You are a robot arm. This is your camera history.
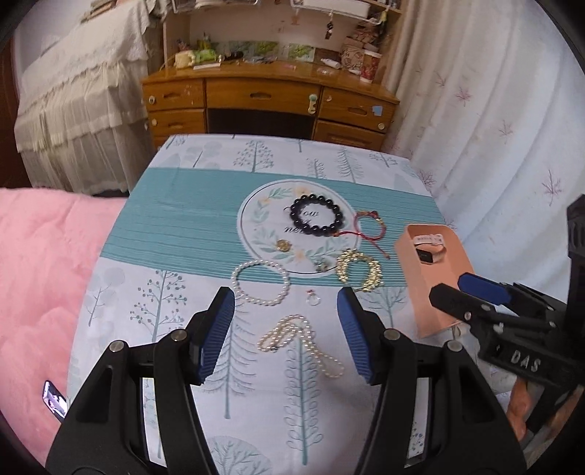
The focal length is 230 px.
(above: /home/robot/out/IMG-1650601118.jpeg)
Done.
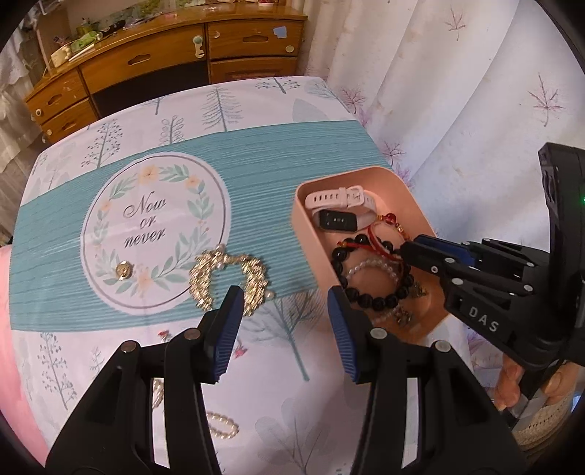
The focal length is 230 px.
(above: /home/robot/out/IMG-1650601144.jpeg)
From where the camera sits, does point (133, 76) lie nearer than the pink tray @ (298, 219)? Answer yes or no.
No
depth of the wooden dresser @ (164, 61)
Approximately 54.0 centimeters
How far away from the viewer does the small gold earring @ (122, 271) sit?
Approximately 19.2 centimeters
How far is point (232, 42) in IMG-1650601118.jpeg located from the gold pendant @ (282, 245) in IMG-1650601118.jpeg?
Approximately 140.6 centimeters
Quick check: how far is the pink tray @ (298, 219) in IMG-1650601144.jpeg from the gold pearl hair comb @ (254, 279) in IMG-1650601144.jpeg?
Approximately 7.0 centimeters
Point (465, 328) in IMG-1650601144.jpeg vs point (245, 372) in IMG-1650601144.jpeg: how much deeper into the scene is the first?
Approximately 3.6 centimeters
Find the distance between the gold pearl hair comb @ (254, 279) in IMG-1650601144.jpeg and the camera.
Approximately 20.6 centimeters
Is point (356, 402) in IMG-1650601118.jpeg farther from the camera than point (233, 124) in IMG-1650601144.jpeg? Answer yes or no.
No
